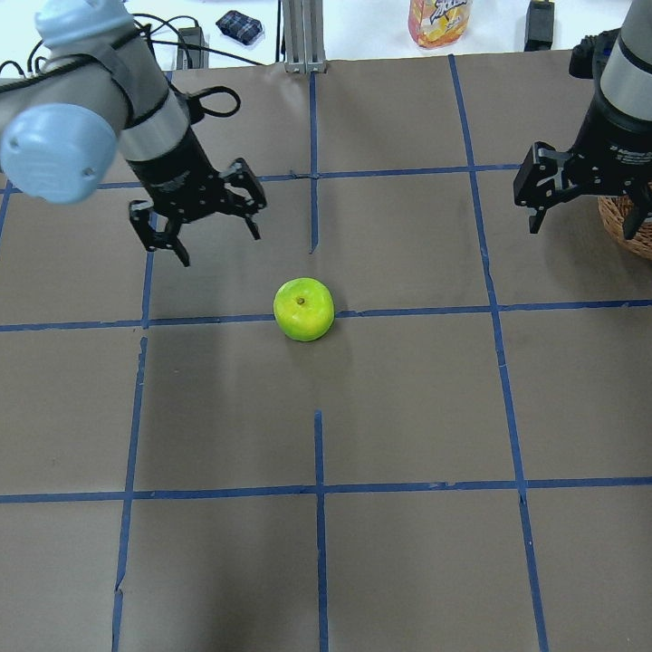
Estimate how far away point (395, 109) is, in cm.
103.3
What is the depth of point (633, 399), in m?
0.811
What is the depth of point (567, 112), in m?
0.999
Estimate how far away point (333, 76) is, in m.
1.059
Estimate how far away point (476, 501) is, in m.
0.770
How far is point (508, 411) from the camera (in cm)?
81.2
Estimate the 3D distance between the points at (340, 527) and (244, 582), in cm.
13.0
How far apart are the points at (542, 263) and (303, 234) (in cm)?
34.6
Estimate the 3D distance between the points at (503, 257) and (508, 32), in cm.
55.1
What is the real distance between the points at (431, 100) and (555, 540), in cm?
68.8
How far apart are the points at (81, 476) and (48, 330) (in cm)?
22.3
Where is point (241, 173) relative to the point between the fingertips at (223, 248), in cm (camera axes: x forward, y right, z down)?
-9.4, 3.1, -6.9
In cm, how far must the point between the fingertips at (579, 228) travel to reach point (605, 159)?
13.0
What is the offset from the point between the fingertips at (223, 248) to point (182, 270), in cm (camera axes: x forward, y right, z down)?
15.3, -7.9, 1.3
